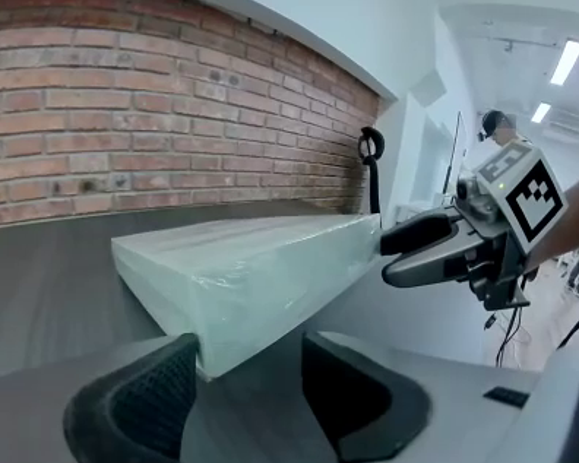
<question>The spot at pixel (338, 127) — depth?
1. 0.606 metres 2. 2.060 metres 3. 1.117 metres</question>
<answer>3</answer>
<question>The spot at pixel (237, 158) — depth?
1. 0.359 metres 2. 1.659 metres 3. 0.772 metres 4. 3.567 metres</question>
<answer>3</answer>
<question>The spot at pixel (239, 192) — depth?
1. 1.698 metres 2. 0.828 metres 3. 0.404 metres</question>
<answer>2</answer>
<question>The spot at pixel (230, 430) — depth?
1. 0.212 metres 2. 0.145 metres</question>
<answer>2</answer>
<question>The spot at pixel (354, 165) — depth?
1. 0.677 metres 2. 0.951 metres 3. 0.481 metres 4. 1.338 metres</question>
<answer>4</answer>
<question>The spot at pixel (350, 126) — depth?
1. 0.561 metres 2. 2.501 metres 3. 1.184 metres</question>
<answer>3</answer>
